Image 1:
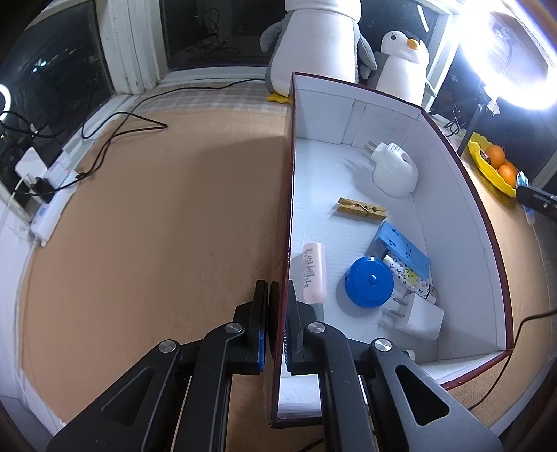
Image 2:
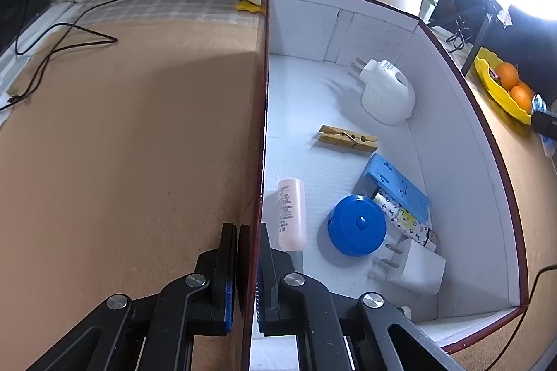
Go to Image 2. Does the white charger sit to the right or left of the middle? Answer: right
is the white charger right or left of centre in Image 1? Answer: right
